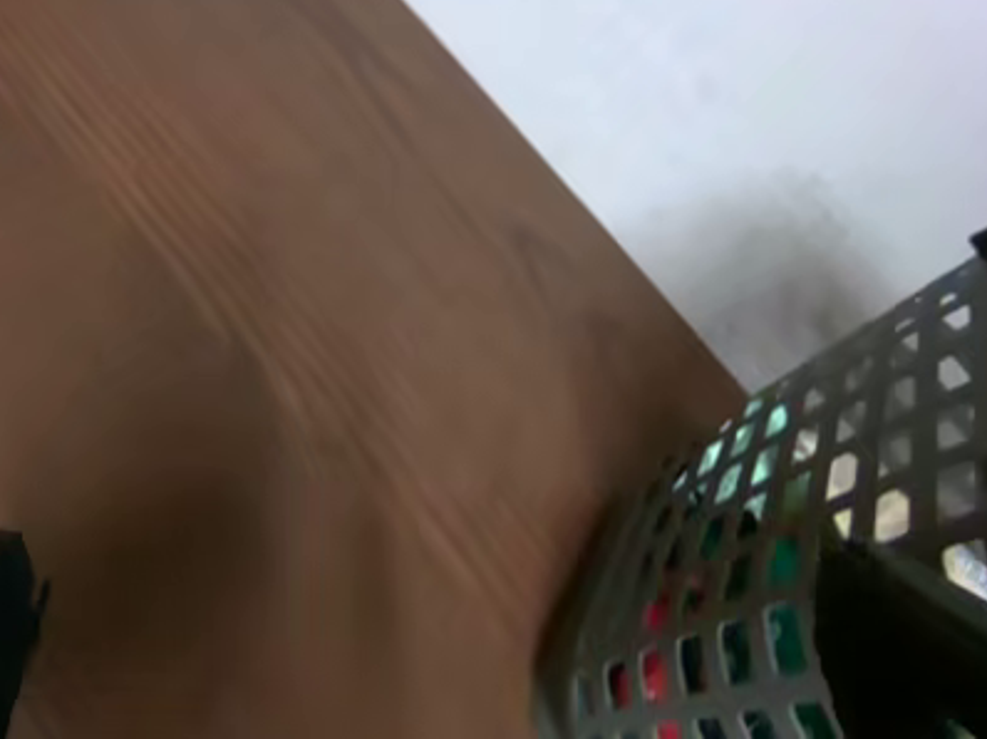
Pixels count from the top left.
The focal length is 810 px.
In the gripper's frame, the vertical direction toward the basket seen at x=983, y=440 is down.
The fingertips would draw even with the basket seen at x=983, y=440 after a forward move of 0.138 m.
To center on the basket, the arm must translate right.
